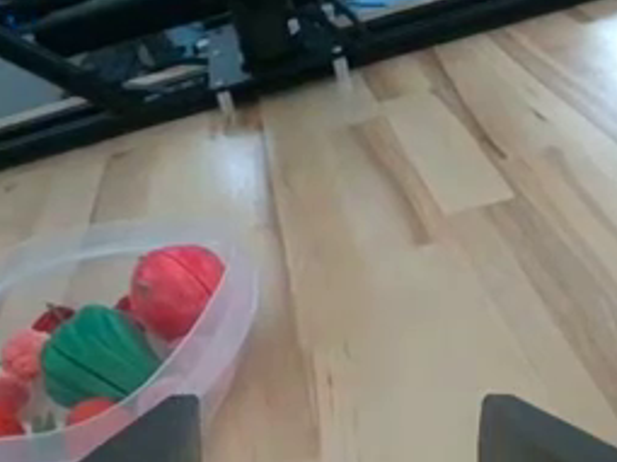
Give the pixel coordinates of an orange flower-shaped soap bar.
not visible
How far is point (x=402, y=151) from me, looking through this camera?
around 535 mm
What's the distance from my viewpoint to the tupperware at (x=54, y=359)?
around 325 mm
